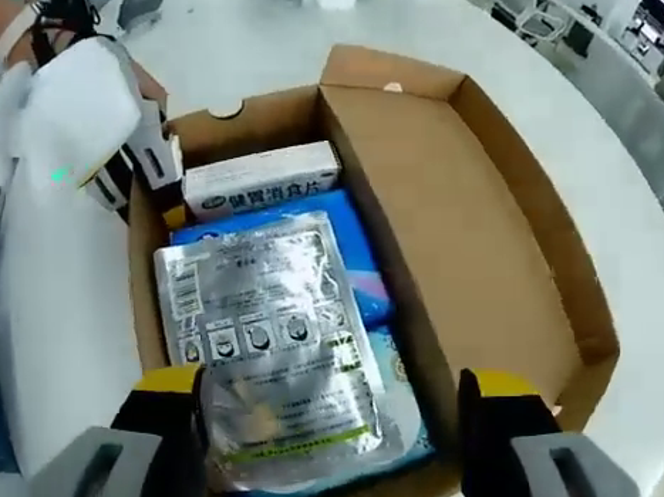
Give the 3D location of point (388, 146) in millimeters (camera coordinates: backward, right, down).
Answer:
(-202, 41, -72)

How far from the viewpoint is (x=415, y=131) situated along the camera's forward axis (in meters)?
0.23

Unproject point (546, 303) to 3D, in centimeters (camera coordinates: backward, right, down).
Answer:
(-19.1, 17.0, 4.5)

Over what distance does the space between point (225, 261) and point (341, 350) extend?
88 millimetres

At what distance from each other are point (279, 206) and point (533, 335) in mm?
204

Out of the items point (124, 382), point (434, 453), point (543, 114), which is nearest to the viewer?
point (434, 453)

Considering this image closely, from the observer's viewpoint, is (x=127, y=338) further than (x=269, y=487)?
Yes

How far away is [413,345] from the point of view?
0.552 feet

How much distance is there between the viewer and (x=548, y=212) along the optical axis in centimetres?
20.5

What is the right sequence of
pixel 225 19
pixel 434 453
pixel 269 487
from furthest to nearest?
1. pixel 225 19
2. pixel 434 453
3. pixel 269 487

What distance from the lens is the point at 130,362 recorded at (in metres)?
0.19

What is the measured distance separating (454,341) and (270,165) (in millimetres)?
168

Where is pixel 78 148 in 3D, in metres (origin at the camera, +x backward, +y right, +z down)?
(-0.099, -0.120, -0.047)

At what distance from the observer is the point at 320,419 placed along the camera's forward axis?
14.8cm

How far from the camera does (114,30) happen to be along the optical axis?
456 mm

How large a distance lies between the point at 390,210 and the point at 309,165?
75 mm

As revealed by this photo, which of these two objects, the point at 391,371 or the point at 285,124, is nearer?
the point at 391,371

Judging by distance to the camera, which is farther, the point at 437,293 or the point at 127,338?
the point at 127,338

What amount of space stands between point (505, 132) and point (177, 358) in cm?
31.4

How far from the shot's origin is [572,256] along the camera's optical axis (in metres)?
0.19

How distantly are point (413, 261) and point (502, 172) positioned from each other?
0.515ft

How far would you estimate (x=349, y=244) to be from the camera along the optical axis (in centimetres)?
19.4

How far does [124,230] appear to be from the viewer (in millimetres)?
240
